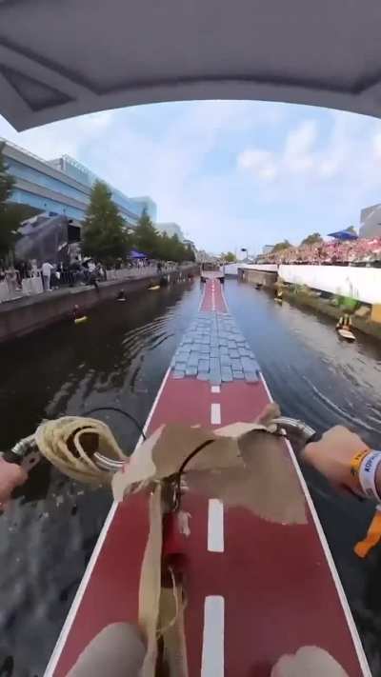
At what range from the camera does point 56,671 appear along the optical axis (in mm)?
2480

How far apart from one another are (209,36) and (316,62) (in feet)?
3.85

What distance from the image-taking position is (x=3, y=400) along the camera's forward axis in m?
9.48

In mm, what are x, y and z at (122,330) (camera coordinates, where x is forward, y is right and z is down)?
(18016, -3240, -362)

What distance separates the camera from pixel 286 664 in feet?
5.88

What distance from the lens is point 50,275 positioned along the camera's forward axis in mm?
23219

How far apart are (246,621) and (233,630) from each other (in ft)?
0.42

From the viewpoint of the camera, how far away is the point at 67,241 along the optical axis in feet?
91.6

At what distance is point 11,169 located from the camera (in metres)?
45.8

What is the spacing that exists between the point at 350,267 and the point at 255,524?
20.3 m

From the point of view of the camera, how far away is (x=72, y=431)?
2020mm

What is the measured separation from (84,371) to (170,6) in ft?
32.5

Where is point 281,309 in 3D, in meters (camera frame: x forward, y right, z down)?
(26.64, 6.40, -2.01)

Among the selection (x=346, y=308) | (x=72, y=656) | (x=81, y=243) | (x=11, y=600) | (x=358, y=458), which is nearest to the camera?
(x=358, y=458)

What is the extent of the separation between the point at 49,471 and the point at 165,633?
4.70 m

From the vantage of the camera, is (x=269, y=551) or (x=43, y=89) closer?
(x=269, y=551)

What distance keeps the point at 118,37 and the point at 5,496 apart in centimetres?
414

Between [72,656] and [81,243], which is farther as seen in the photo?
[81,243]

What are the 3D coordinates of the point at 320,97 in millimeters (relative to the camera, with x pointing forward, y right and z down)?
(4508, 1548, -2868)

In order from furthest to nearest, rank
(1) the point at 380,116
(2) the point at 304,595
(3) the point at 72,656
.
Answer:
1. (1) the point at 380,116
2. (2) the point at 304,595
3. (3) the point at 72,656

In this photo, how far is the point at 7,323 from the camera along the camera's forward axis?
14.4 meters

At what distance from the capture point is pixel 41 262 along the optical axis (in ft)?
82.4

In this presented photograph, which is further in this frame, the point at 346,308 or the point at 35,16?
the point at 346,308
